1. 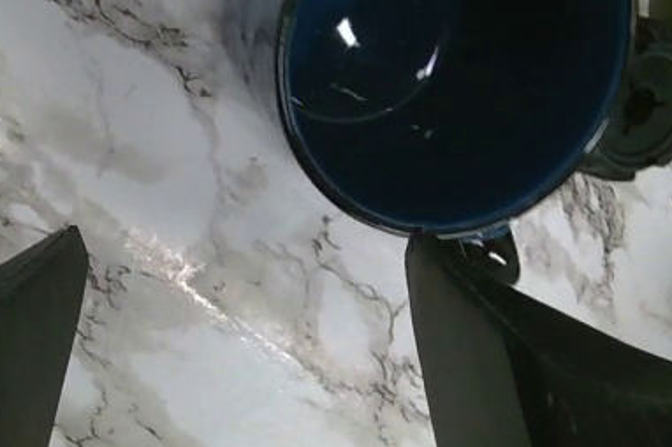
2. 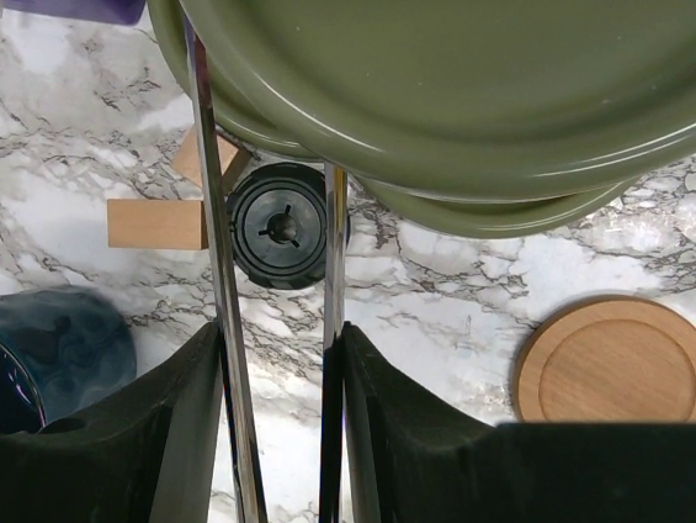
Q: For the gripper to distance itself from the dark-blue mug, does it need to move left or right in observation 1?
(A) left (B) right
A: A
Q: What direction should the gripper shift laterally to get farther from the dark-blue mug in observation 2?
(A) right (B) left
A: A
